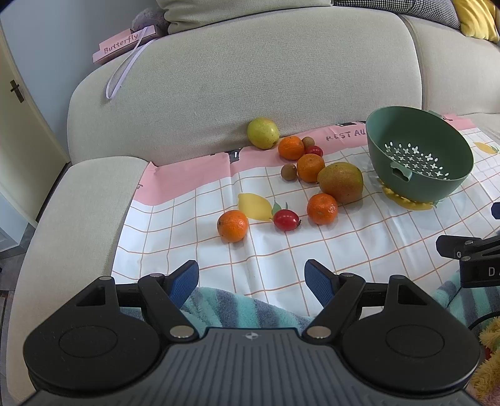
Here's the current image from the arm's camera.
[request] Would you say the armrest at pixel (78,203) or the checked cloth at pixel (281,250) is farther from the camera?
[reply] The armrest.
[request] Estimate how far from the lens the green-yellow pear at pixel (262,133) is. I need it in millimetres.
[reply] Approx. 448 millimetres.
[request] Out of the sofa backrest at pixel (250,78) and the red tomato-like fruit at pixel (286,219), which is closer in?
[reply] The red tomato-like fruit.
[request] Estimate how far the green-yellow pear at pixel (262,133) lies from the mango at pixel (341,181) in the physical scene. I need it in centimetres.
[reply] Approx. 20.8 centimetres.
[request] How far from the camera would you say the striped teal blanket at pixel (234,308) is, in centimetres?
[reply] Approx. 17.4 centimetres.
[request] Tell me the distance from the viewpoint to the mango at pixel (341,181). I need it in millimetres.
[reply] Approx. 304 millimetres.
